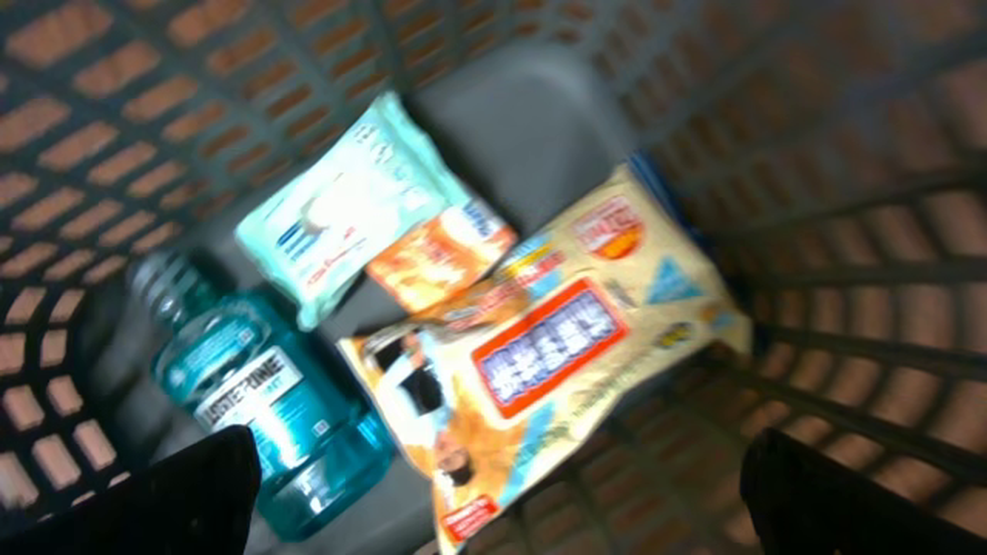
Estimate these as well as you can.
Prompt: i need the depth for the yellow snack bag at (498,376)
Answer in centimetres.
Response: Around 26.3 centimetres

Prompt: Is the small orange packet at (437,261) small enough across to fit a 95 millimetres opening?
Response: Yes

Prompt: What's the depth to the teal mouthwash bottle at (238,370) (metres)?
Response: Around 0.267 metres

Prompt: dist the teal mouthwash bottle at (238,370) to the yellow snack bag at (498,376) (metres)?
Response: Around 0.140 metres

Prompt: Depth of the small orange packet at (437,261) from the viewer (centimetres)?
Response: Around 27.9 centimetres

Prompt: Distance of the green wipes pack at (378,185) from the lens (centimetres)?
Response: Around 26.8 centimetres

